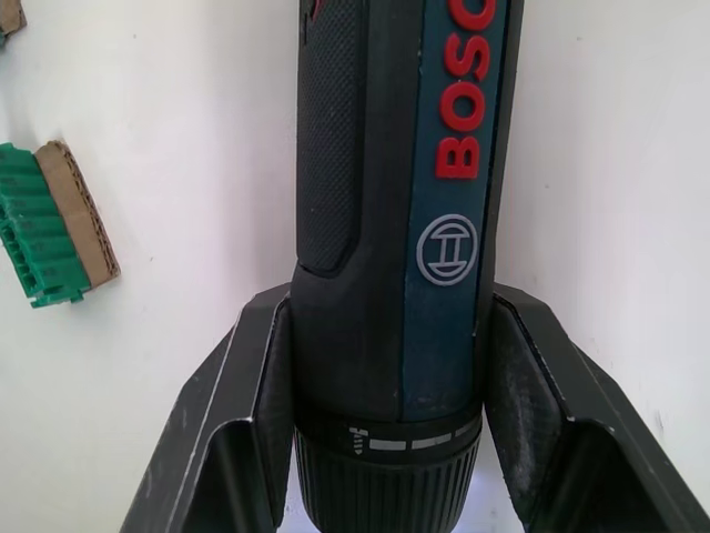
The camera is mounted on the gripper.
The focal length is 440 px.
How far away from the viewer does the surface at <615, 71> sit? about 8.4 centimeters
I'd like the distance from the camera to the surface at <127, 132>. about 11.7 centimeters
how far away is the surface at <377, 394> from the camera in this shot about 7.3 centimeters
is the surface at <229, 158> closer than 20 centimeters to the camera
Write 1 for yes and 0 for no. 1
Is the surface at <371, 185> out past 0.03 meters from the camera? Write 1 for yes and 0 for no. 1
